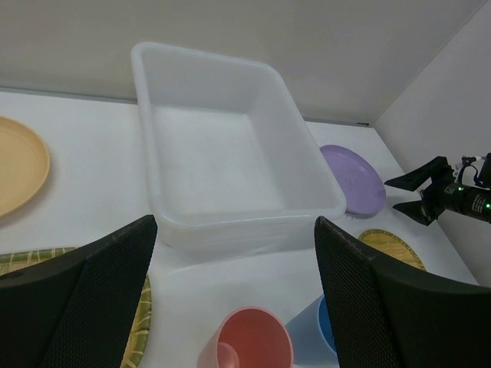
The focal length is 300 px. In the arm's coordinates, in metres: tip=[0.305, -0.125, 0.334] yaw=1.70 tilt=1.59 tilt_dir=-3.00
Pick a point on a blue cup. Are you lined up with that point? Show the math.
Blue cup: at (309, 330)
Going straight down, the gripper lands at: (146, 353)
Offset right in the picture ~ 0.175 m
Offset up in the picture ~ 0.023 m
Picture right, in the arm's axes = (cos(yaw), sin(yaw)) = (cos(1.70), sin(1.70)) = (-0.129, 0.992)
Picture up, in the arm's axes = (-sin(yaw), cos(yaw)) = (-0.992, -0.129)
Move = offset right * picture right + offset up * picture up = 0.175 * (-0.129, 0.992) + 0.023 * (-0.992, -0.129) = (-0.045, 0.171) m
Goal = tip + move = (0.305, -0.125) + (-0.045, 0.171) = (0.260, 0.046) m
Length of the move = sqrt((-0.045)**2 + 0.171**2) = 0.177 m
Lined up (within 0.02 m)? 0.177 >= 0.02, so no
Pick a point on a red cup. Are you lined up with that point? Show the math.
Red cup: at (251, 339)
Going straight down, the gripper lands at: (146, 353)
Offset right in the picture ~ 0.114 m
Offset up in the picture ~ 0.013 m
Picture right, in the arm's axes = (cos(yaw), sin(yaw)) = (cos(1.70), sin(1.70)) = (-0.129, 0.992)
Picture up, in the arm's axes = (-sin(yaw), cos(yaw)) = (-0.992, -0.129)
Move = offset right * picture right + offset up * picture up = 0.114 * (-0.129, 0.992) + 0.013 * (-0.992, -0.129) = (-0.028, 0.111) m
Goal = tip + move = (0.305, -0.125) + (-0.028, 0.111) = (0.277, -0.014) m
Length of the move = sqrt((-0.028)**2 + 0.111**2) = 0.114 m
Lined up (within 0.02 m)? 0.114 >= 0.02, so no
